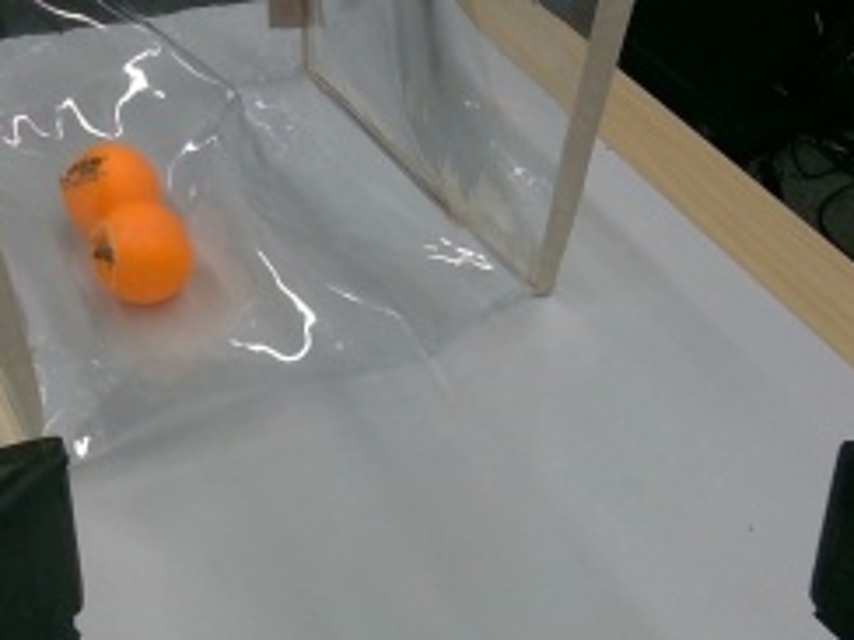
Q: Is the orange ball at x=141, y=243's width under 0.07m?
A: yes
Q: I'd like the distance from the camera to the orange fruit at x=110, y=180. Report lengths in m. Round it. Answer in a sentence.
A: It's about 0.31m away.
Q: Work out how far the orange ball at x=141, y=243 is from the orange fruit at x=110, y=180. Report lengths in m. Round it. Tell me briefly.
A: Estimated: 0.04m.
